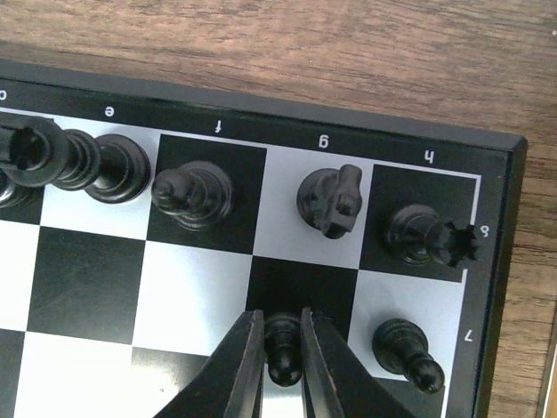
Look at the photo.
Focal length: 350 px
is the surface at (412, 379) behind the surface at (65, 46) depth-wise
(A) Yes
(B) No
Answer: B
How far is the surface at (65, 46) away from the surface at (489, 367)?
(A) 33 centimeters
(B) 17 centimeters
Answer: B
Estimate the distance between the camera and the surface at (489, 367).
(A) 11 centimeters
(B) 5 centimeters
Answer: A
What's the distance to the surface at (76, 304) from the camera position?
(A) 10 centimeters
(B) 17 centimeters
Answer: A
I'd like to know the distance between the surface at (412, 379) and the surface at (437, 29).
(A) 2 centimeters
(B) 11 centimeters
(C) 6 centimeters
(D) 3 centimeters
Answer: B
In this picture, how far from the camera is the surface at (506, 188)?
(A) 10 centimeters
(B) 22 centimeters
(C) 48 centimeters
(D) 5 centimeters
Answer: A
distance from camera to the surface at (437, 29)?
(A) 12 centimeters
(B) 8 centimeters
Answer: A
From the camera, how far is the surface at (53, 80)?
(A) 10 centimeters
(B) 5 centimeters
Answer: A
